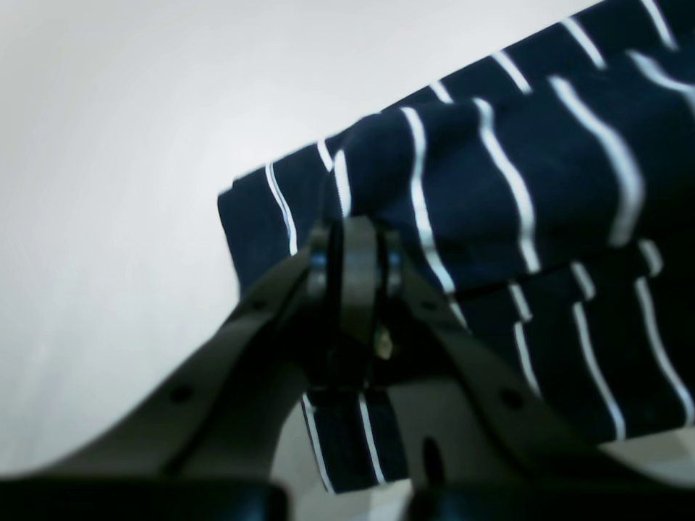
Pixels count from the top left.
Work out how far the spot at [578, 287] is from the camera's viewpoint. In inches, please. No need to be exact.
6 inches.
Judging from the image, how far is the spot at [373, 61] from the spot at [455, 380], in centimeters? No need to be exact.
16 centimeters.
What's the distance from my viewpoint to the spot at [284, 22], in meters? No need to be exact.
0.19 meters.
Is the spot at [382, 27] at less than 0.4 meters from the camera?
Yes.
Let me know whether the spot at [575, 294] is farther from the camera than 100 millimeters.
Yes.
